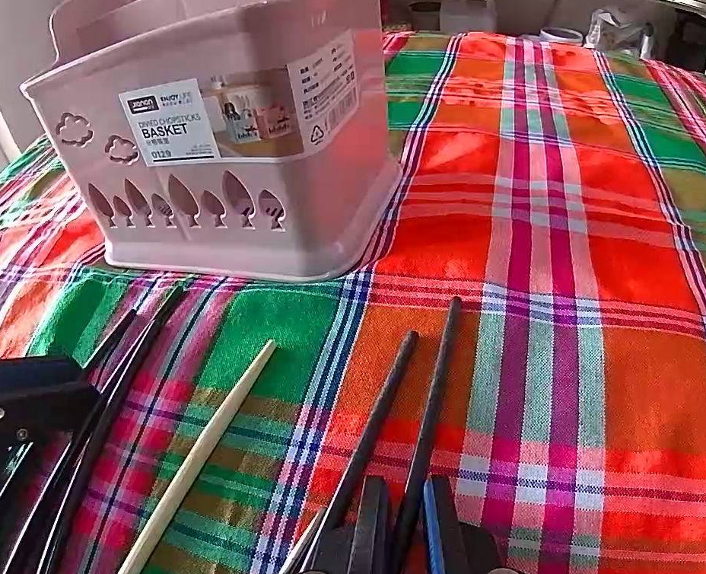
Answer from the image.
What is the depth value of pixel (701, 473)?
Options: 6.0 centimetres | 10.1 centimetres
10.1 centimetres
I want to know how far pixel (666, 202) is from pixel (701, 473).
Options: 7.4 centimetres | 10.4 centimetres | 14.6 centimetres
14.6 centimetres
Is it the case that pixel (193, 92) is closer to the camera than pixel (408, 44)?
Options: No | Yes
Yes
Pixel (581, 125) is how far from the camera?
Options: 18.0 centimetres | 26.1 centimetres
26.1 centimetres
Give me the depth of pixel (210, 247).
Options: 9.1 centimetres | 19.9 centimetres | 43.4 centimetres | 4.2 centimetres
19.9 centimetres
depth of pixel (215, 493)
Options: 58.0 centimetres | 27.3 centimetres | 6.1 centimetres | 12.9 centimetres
12.9 centimetres
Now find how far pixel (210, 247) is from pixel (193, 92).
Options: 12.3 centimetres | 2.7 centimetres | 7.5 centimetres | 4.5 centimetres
7.5 centimetres
